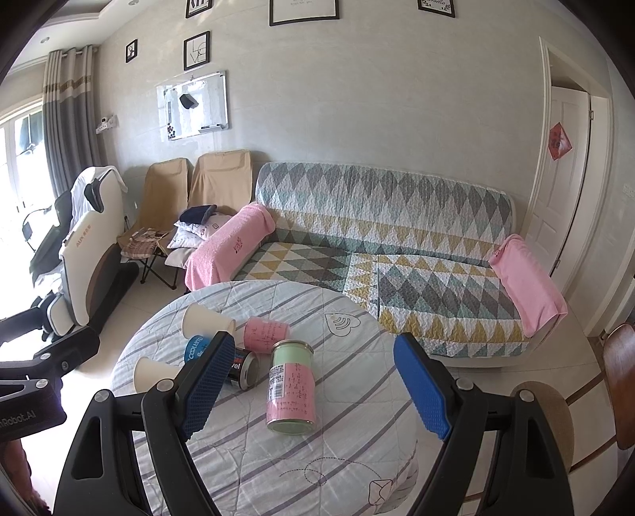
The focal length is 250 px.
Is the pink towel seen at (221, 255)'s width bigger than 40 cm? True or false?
False.
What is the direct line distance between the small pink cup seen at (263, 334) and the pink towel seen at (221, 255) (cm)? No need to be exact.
73 cm.
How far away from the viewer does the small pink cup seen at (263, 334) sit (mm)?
383 mm.
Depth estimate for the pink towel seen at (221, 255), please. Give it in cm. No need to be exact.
101 cm.
